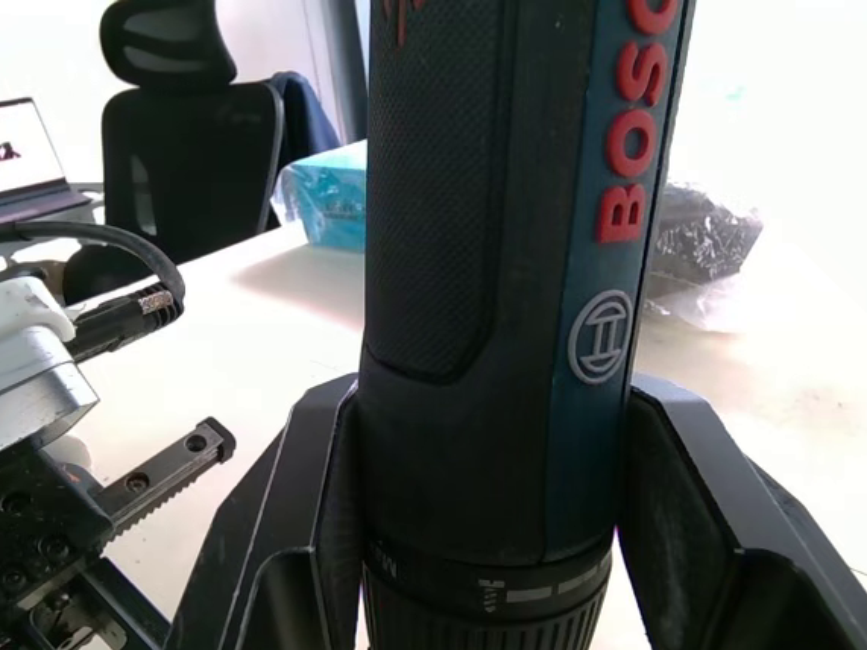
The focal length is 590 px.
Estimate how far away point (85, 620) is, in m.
0.137
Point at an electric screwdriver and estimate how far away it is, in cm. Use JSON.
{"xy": [523, 113], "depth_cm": 5.9}
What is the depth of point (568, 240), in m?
0.062
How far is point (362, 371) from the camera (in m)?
0.079
